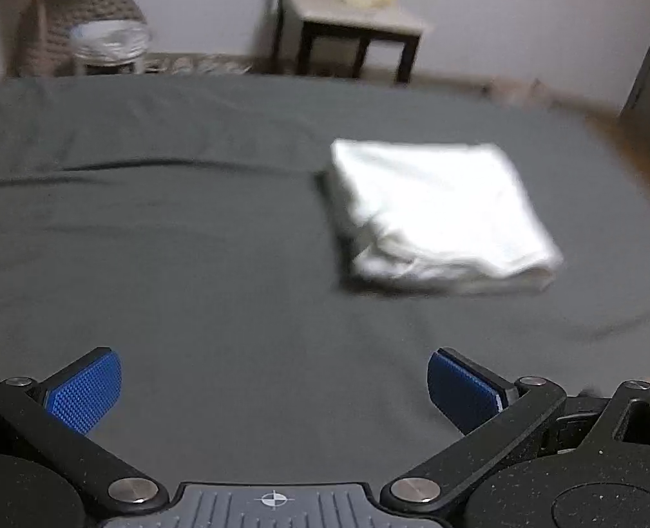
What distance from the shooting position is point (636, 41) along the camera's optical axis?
86.46 inches

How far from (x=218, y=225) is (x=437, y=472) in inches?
17.39

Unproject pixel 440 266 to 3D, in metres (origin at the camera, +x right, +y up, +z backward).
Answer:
(0.116, -0.004, -0.476)

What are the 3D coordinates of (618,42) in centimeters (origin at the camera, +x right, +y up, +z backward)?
(172.5, 122.1, -217.6)

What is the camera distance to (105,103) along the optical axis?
592 mm

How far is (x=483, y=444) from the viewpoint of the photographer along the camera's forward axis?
7.7cm

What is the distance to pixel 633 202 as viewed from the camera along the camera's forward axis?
73.3cm

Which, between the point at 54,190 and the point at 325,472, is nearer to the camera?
the point at 325,472

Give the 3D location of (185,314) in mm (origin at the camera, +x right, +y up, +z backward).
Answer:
(-120, -45, -404)

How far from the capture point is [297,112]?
0.658m

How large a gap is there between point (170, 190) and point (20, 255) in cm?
18.1

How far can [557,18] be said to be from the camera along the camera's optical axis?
1998mm

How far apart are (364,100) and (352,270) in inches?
14.15

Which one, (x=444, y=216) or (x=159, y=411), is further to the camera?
(x=444, y=216)

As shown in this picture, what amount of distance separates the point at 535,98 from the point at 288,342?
2361 millimetres

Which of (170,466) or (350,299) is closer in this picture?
(170,466)

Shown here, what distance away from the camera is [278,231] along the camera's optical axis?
50.0cm

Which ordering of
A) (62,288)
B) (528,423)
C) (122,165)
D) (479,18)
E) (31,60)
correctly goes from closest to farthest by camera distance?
(528,423) < (62,288) < (122,165) < (31,60) < (479,18)

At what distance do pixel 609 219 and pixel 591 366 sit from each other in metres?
0.315

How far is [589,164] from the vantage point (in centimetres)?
78.8

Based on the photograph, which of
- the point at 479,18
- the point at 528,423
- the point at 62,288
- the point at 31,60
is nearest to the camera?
the point at 528,423

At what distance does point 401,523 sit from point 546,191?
71.2 cm

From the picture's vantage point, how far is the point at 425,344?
0.440 metres
